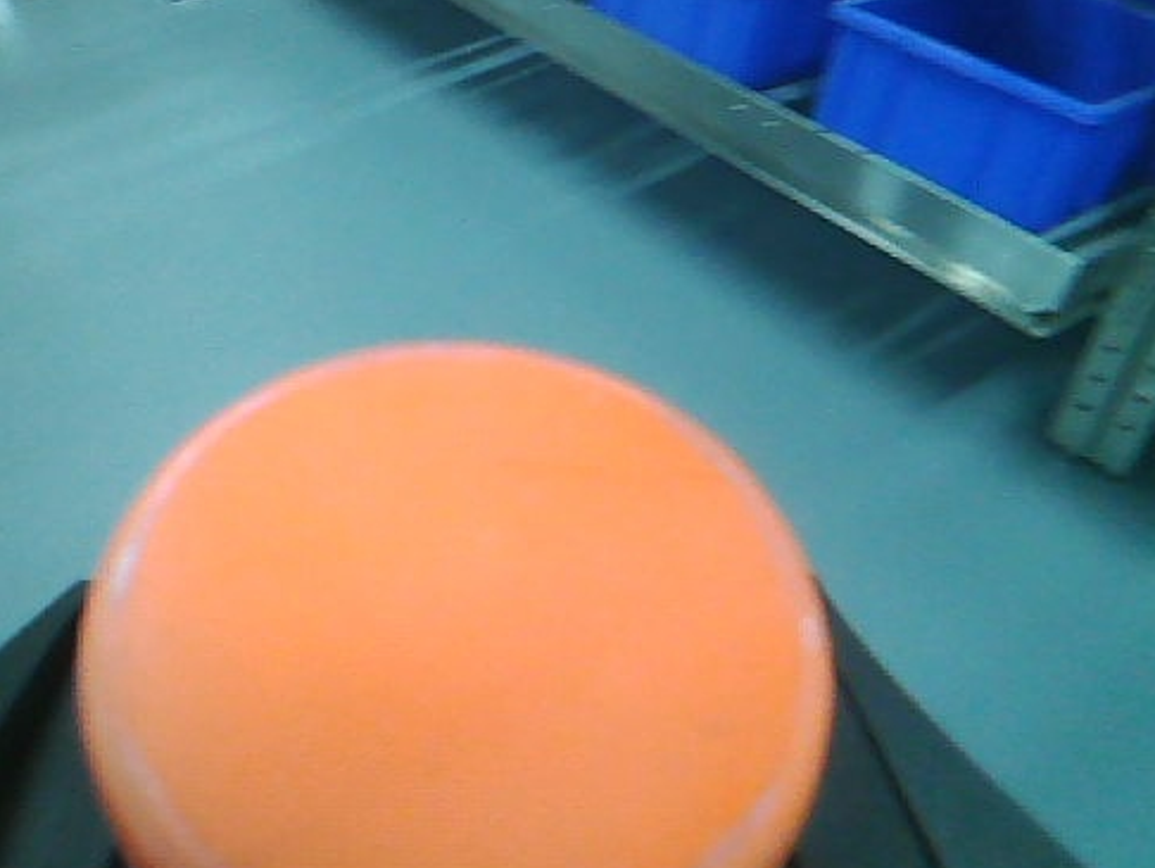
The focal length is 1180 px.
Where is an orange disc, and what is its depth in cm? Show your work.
Pixel: (455, 633)
Endpoints: (84, 643), (828, 643)
Size in pixels = 828 − 84 = 744 px
Physical size ≈ 5.6 cm
Depth = focal length × physical size ÷ size in pixels = 1180 × 5.6 ÷ 744 = 8.9 cm
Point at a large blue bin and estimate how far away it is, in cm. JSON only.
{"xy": [1030, 91], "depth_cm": 125.8}
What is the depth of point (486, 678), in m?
0.086
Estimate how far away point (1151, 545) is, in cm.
144.5
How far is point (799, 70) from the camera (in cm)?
166.3
